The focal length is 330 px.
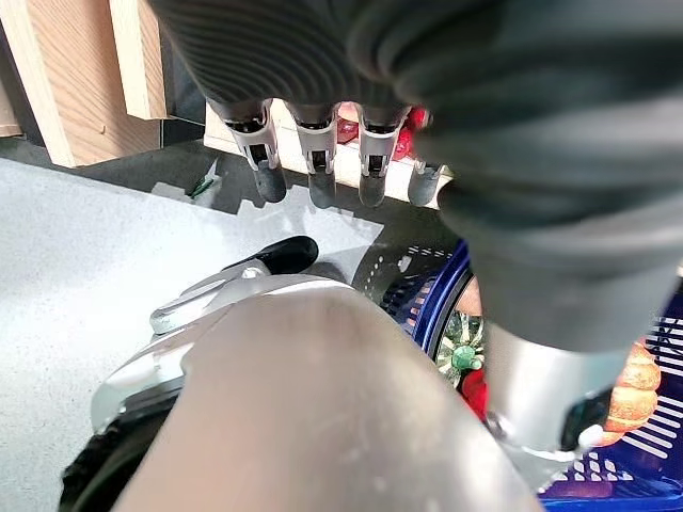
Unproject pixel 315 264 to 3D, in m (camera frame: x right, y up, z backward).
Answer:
(-0.065, 0.024, -0.654)

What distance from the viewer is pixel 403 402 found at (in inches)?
3.06

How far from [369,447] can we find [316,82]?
76 mm

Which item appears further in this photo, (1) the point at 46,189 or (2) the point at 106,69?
(1) the point at 46,189

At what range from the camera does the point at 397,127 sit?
138 millimetres

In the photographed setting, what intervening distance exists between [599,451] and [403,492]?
0.598m

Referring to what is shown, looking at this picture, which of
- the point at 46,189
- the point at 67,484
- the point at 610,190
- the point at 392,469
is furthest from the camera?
the point at 46,189

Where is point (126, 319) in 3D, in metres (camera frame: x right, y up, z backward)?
(-0.385, -0.075, -0.585)

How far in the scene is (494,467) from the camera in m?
0.067

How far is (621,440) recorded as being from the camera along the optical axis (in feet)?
1.634

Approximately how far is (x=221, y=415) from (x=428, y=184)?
117 mm

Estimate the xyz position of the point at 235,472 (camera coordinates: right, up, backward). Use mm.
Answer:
(-22, -38, -65)

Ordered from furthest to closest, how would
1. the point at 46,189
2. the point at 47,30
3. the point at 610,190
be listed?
the point at 46,189, the point at 47,30, the point at 610,190

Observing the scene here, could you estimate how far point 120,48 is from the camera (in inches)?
7.76

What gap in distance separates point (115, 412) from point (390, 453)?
0.101m

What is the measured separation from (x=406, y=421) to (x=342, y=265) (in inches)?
23.41

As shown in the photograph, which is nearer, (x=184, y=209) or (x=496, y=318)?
(x=496, y=318)

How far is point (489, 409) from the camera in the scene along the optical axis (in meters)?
0.079

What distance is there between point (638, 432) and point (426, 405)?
612 millimetres

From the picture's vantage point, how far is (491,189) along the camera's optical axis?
53mm

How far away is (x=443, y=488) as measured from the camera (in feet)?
0.203

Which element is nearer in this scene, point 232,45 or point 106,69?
point 232,45

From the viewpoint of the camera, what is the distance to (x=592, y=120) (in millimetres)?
40
